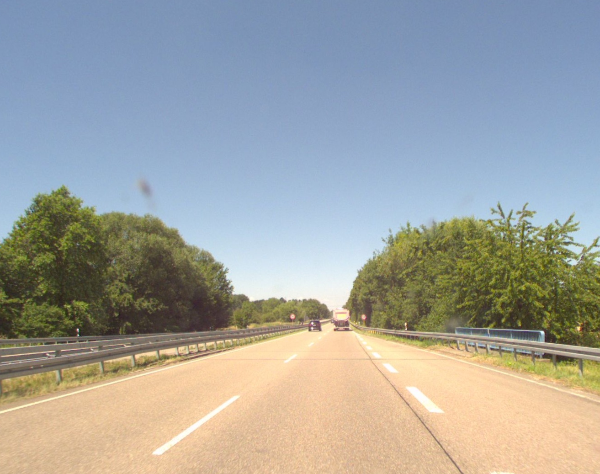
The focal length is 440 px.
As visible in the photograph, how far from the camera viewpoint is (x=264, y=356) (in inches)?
775

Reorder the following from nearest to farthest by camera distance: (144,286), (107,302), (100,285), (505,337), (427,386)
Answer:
(427,386) → (505,337) → (100,285) → (107,302) → (144,286)

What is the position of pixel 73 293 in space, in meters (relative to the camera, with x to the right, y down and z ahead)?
(-19.46, 5.00, 39.22)

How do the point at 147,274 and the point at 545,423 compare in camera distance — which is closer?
the point at 545,423

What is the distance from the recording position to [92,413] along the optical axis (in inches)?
291

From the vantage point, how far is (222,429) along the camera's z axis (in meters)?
6.04

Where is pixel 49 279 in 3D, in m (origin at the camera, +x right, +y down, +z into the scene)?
(-20.23, 3.59, 37.17)

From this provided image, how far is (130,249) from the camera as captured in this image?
53.9 meters

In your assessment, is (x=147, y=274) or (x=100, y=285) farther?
(x=147, y=274)

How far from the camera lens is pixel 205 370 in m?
14.2

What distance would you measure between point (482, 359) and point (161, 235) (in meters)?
50.8

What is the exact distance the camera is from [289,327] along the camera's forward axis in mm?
60363

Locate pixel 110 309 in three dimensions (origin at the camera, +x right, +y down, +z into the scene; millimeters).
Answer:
(-20157, 7769, 48075)

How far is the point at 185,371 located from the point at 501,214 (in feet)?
69.3

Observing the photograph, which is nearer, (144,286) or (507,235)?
(507,235)

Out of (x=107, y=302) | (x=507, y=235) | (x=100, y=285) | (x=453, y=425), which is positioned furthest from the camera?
(x=107, y=302)

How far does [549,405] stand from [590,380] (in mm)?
3579

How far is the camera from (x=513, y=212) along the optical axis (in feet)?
81.0

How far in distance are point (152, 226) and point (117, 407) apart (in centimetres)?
5246

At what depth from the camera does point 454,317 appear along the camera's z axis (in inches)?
1091

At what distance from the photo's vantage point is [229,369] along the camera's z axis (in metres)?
14.4

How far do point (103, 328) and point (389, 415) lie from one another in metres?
47.8

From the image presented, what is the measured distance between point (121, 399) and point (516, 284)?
20516 millimetres
